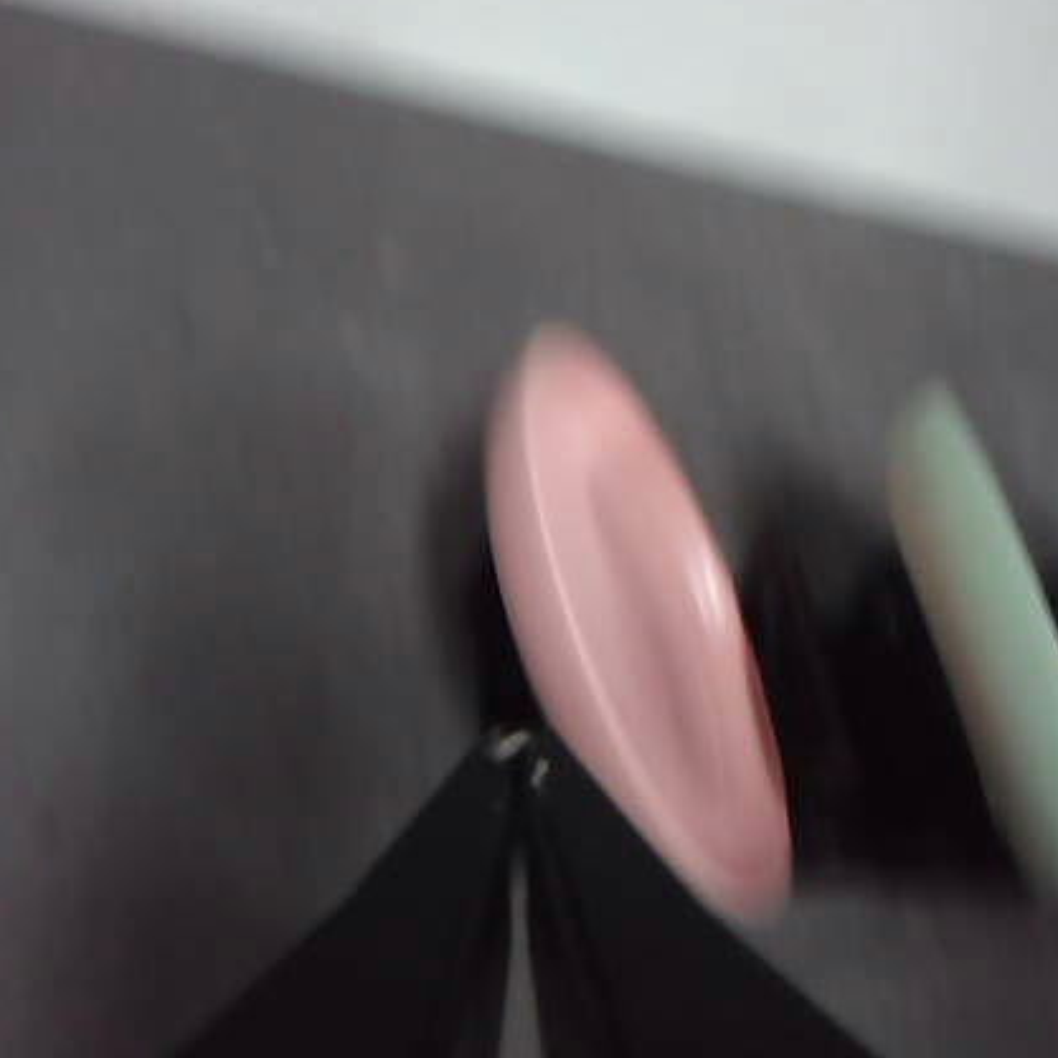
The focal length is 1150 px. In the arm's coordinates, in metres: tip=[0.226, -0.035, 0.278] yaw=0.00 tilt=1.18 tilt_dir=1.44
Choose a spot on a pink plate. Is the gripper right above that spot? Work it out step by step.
Pink plate: at (627, 607)
Going straight down, the gripper lands: below the picture
Offset right in the picture ≈ 0.097 m
Offset up in the picture ≈ 0.202 m
Picture right, in the arm's axes = (cos(yaw), sin(yaw)) = (cos(0.00), sin(0.00)) = (1.000, 0.000)
Picture up, in the arm's axes = (-sin(yaw), cos(yaw)) = (0.000, 1.000)
Move = offset right * picture right + offset up * picture up = 0.097 * (1.000, 0.000) + 0.202 * (0.000, 1.000) = (0.097, 0.202) m
Goal = tip + move = (0.226, -0.035) + (0.097, 0.202) = (0.323, 0.167) m
Distance to move = sqrt(0.097^2 + 0.202^2) = 0.224 m
Lined up (within 0.02 m)? 0.224 >= 0.02, so no
